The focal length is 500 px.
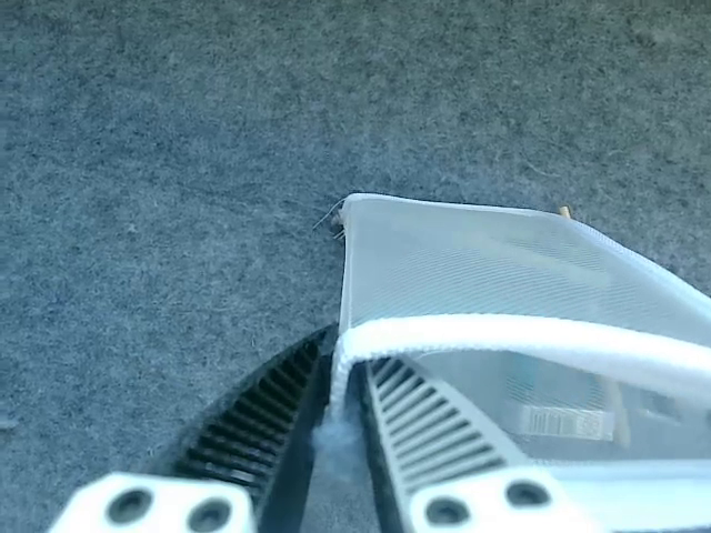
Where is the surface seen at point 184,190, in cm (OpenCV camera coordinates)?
(-10.1, -4.4, 29.7)

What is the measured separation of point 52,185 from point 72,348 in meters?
0.096

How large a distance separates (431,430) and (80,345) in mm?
258

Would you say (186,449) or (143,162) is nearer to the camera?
(186,449)

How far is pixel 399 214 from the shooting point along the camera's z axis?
279 millimetres

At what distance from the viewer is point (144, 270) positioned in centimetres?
29.1

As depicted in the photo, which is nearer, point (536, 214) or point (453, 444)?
point (453, 444)

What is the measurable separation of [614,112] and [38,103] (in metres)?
0.345

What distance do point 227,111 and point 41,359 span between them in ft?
0.583

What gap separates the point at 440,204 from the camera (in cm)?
29.6

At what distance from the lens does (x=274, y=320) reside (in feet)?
0.950

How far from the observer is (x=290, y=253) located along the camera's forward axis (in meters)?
0.293

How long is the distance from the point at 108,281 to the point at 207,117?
4.42 inches

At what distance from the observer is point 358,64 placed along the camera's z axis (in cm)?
30.4

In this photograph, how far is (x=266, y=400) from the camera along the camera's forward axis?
104 mm

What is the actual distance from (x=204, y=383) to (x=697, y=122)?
32.7cm

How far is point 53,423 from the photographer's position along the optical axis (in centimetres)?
28.1

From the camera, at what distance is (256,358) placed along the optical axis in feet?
0.942

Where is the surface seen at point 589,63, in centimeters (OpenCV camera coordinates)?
(14.0, -12.1, 30.3)

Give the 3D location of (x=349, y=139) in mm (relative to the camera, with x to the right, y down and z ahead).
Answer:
(-4, -75, 299)
